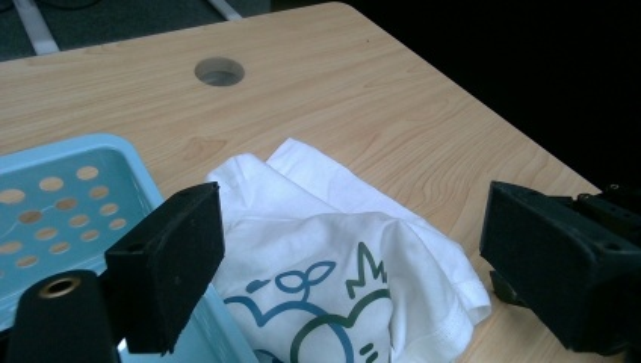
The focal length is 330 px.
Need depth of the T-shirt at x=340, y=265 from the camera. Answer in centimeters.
15.6 cm
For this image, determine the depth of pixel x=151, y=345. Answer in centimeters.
6.7 cm
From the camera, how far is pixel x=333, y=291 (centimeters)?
15.0 cm
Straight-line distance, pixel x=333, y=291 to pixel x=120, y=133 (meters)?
0.224 m
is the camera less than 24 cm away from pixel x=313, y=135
No
